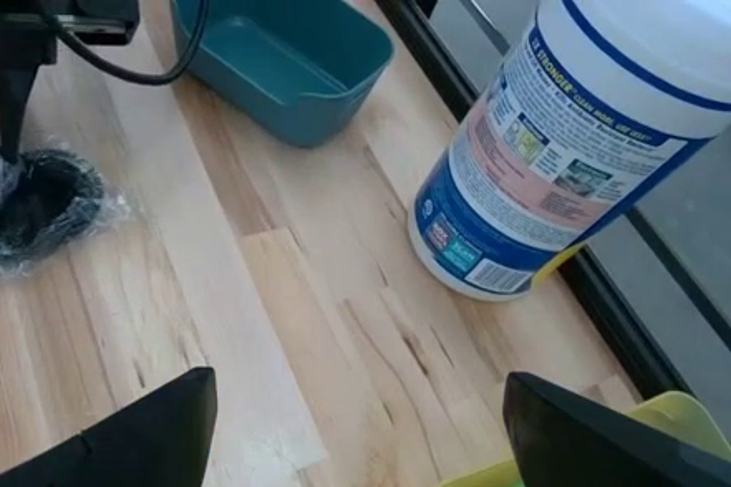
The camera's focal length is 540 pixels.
Input: how much the gripper must go left-right, up-down and front-back for touching the yellow container at (672, 413)? Report lengths in cm.
Output: 18.8 cm right / 10.4 cm down / 15.8 cm forward
Input: how much left or right till im lined up with the teal container at (294, 57)
Report lengths in cm.
Output: 2.4 cm left
Input: How far does the arm still need to advance before the fingertips are even with the teal container at (294, 57)? Report lengths in cm.
Output: 39.0 cm
Input: Tell me whether the teal container at (294, 57) is above or below the gripper axis in the wrist view, and how far. Report lengths in cm.
Output: 8.9 cm up
